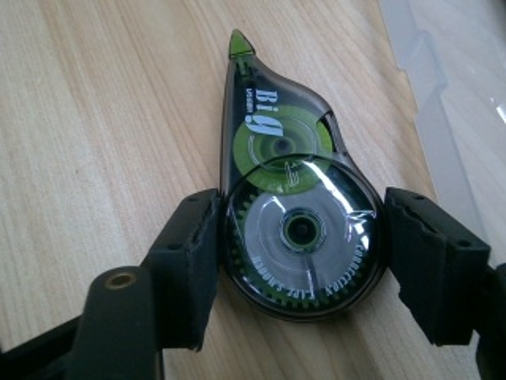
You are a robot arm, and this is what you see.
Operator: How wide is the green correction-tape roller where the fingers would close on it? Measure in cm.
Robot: 3.6
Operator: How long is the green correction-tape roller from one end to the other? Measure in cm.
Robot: 6.4
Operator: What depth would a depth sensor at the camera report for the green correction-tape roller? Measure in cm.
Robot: 8.2
